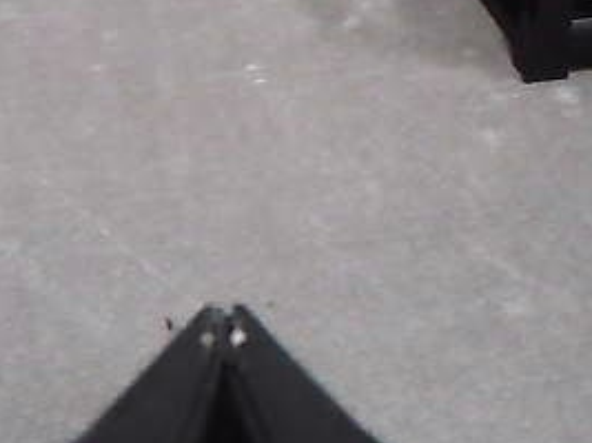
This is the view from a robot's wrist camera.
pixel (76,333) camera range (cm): 27.0
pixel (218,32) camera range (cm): 39.2
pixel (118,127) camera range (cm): 34.2
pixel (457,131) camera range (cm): 34.3
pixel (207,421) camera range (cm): 10.9
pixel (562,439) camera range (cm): 25.0
